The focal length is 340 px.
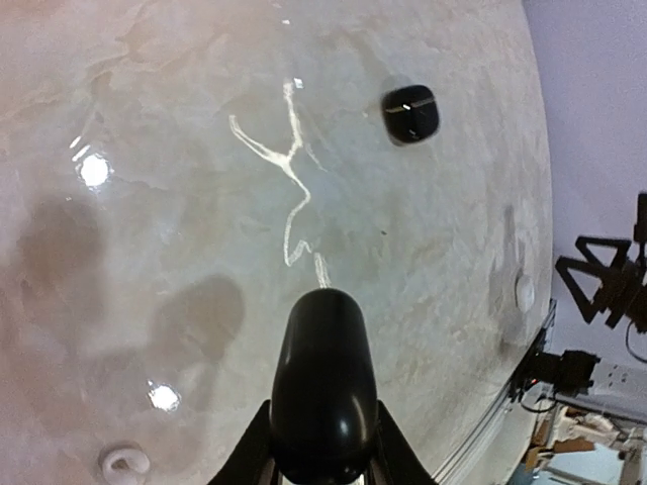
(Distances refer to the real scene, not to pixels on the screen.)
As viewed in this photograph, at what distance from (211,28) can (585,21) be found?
761mm

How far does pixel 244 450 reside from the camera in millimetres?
65

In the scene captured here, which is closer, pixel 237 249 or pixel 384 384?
pixel 237 249

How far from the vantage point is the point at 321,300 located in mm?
96

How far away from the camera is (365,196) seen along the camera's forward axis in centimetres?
24.0

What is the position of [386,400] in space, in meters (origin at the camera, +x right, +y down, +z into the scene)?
(0.059, 0.146, 0.281)

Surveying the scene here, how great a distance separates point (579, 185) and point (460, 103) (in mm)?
494

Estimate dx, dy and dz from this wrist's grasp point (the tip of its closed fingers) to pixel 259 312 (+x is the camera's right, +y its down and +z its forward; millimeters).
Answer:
(-36, -9, 101)

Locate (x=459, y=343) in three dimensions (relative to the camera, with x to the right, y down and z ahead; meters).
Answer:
(0.159, 0.120, 0.359)

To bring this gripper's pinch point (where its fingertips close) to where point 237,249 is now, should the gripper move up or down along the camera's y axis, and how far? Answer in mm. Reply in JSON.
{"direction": "up", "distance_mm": 46}

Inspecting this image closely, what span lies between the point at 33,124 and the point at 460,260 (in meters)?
0.365

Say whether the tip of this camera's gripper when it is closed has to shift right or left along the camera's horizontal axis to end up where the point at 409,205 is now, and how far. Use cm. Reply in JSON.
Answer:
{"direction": "right", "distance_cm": 7.3}

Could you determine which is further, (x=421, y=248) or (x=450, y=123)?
(x=450, y=123)

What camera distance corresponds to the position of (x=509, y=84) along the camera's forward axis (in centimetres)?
42.1

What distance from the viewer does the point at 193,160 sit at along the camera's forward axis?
0.162 metres

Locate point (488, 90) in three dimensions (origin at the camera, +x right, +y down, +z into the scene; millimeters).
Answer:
(212, -185, 371)

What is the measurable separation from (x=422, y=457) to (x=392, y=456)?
0.372 meters

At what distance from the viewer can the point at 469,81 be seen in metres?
0.338

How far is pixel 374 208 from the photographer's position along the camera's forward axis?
0.813 ft

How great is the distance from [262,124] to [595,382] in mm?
673

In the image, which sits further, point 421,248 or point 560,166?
point 560,166

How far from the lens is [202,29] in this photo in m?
0.154

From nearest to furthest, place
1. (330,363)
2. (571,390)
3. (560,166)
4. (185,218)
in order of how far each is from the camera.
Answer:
(330,363), (185,218), (571,390), (560,166)

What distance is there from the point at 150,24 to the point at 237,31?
0.165 ft

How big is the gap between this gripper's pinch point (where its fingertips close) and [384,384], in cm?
20.6

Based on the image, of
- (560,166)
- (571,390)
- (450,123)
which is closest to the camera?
(450,123)

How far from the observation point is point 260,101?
0.182 meters
